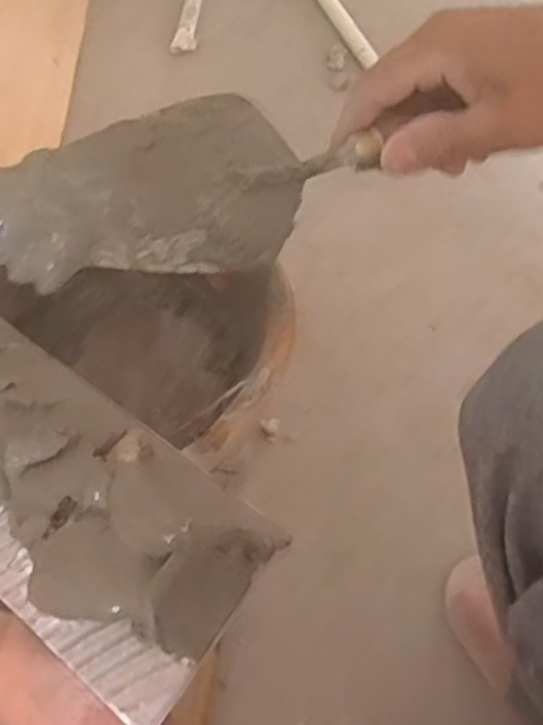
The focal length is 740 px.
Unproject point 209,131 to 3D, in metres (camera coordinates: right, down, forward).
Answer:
(-0.032, -0.120, 0.373)

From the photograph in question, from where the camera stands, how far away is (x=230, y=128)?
1.242 feet

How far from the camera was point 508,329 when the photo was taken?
0.731 m

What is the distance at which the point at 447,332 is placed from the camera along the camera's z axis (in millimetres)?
701

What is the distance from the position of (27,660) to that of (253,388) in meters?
0.226

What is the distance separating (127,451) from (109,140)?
15.0cm

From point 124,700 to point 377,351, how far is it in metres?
0.428

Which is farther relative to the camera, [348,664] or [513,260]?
[513,260]

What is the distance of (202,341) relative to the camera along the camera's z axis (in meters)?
0.569

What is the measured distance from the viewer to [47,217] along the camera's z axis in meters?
0.325

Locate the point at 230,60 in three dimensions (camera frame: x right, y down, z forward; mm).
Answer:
(-44, -332, 780)

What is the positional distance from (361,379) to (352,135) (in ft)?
1.041

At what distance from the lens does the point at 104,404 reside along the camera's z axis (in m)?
0.342

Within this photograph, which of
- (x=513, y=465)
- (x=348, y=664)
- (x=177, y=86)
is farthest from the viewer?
(x=177, y=86)

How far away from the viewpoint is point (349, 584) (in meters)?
0.607

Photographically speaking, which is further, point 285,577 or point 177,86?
point 177,86

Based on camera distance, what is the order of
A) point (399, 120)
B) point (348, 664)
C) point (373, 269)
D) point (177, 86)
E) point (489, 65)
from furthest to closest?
point (177, 86) → point (373, 269) → point (348, 664) → point (399, 120) → point (489, 65)

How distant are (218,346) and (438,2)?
21.10 inches

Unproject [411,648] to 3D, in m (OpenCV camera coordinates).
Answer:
(0.104, 0.213, 0.593)

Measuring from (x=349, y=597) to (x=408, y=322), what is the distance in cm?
24.4

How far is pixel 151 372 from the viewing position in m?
0.564

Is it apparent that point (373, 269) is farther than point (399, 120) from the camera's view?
Yes

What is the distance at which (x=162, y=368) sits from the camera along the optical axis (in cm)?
56.4
